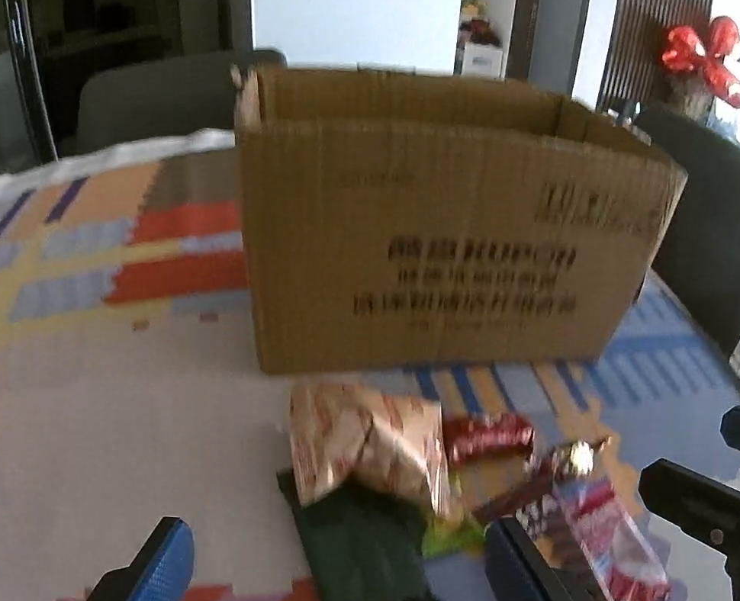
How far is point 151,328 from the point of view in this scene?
30.3 cm

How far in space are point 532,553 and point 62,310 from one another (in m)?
0.365

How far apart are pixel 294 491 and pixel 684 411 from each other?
0.276 metres

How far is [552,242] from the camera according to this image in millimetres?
231

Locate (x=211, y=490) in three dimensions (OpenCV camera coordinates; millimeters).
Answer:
(-80, 93, 211)

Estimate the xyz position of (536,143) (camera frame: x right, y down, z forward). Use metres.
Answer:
(0.074, -0.073, 0.195)

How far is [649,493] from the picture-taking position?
0.125 metres

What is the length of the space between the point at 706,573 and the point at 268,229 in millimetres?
300

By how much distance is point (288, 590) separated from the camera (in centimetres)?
17.5

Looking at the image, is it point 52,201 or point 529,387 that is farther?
point 52,201

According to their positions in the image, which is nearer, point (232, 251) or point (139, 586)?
point (139, 586)

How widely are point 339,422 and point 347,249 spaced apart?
8.1 cm

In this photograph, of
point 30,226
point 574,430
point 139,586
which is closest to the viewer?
point 139,586

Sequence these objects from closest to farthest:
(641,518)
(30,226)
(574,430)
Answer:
(641,518) < (574,430) < (30,226)

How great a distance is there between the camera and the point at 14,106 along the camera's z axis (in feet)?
3.895

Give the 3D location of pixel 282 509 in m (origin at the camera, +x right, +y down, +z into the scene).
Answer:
(-0.042, 0.100, 0.207)

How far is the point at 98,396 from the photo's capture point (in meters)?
0.252

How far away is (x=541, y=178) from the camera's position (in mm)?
206

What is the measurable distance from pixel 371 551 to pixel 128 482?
0.133m

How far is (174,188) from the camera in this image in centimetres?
48.5

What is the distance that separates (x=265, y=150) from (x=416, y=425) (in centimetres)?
13.9

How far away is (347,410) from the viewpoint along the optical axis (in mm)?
203

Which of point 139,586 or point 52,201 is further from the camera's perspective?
point 52,201
